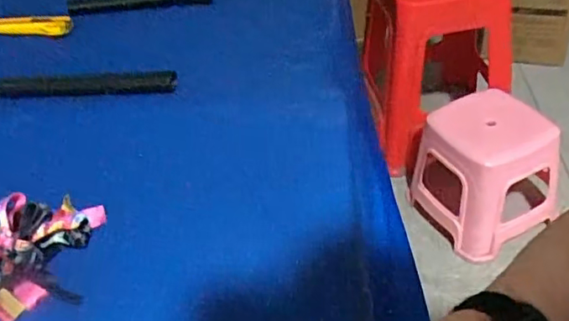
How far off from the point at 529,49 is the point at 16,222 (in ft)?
5.69

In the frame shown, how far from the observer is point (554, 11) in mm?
1760

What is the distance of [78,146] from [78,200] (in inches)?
3.29

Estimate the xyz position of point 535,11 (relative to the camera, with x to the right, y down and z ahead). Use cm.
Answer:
(80.3, -47.5, 171.4)

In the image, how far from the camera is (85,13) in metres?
0.86

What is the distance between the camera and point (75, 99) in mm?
703

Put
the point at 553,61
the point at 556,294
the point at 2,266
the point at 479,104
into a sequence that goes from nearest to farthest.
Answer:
the point at 556,294, the point at 2,266, the point at 479,104, the point at 553,61

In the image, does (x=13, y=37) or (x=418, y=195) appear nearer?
(x=13, y=37)

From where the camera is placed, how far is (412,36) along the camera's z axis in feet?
4.37

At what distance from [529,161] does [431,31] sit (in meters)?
0.39

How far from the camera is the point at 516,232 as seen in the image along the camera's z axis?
4.267 ft

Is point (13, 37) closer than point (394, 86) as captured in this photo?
Yes

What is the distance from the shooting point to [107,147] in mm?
743

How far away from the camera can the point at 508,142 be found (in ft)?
4.02

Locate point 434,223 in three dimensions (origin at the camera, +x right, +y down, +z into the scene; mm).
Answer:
(370, 154, 1358)

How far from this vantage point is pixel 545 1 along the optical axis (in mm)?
1735

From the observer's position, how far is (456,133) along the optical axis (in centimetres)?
125.6

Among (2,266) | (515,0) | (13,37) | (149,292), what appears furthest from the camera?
(515,0)

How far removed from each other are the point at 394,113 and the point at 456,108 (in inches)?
7.89

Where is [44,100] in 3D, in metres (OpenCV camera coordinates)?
(-0.295, -0.075, 0.709)

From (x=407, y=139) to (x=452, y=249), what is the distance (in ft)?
1.13

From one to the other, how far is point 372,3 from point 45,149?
2.640 ft

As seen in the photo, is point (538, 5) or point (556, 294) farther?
point (538, 5)
